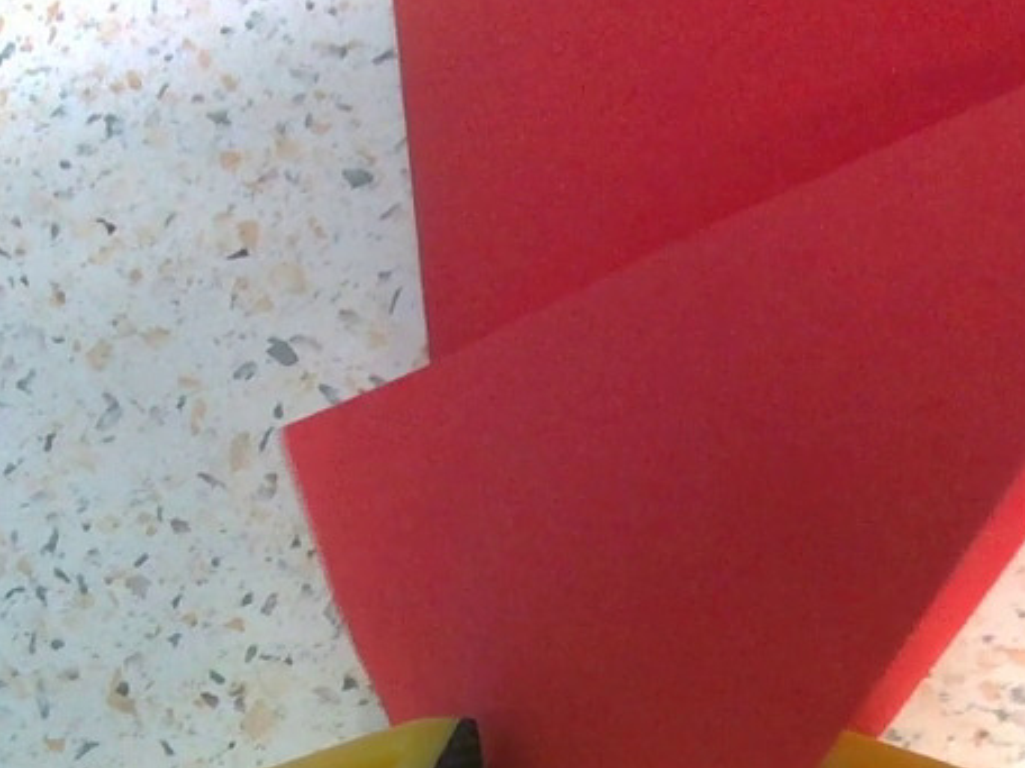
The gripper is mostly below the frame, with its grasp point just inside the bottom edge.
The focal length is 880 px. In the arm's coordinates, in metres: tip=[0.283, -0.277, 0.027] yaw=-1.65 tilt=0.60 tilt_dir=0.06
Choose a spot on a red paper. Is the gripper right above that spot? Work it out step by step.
Red paper: at (646, 533)
Where the gripper would land: (620, 754)
Offset right in the image ≈ 0.002 m
Offset up in the image ≈ 0.024 m
Image right, in the arm's axes = (cos(yaw), sin(yaw)) = (cos(-1.65), sin(-1.65)) = (-0.079, -0.997)
Image up, in the arm's axes = (-sin(yaw), cos(yaw)) = (0.997, -0.079)
Move = offset right · image right + offset up · image up = 0.002 · (-0.079, -0.997) + 0.024 · (0.997, -0.079) = (0.024, -0.004) m
Goal = tip + move = (0.283, -0.277) + (0.024, -0.004) = (0.307, -0.281) m
Length of the move = √(0.024² + (-0.004)²) = 0.024 m
Lined up (within 0.02 m)? 0.024 ≥ 0.02, so no
